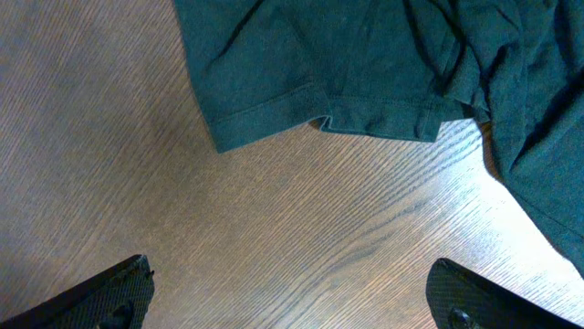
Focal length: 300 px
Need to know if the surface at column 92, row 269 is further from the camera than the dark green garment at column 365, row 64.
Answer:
yes
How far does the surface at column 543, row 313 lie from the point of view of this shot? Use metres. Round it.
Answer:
0.06 metres
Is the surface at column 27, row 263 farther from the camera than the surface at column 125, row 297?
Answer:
yes
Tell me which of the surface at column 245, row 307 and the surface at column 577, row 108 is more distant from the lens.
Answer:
the surface at column 245, row 307
